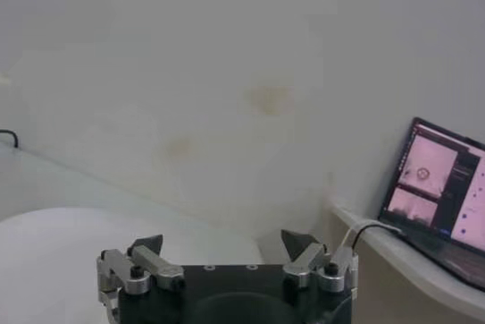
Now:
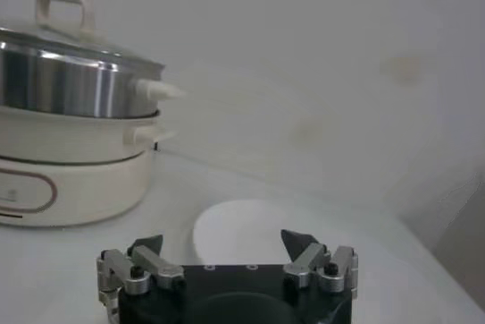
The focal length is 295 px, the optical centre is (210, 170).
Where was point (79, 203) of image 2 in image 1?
out of view
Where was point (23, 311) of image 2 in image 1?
out of view
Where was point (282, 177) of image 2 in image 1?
[150, 191]
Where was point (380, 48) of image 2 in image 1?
[246, 78]
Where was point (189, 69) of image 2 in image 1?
[62, 66]
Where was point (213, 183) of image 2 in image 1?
[65, 188]
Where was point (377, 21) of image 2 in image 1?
[244, 53]
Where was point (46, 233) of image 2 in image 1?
out of view
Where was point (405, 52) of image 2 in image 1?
[267, 86]
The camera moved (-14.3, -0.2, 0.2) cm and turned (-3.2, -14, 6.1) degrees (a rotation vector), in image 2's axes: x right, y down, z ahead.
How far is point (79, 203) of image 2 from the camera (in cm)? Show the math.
In image 1: out of view, so can't triangulate
Estimated depth ≈ 37.1 cm
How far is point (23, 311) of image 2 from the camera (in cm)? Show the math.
In image 1: out of view, so can't triangulate
Estimated depth ≈ 26.0 cm
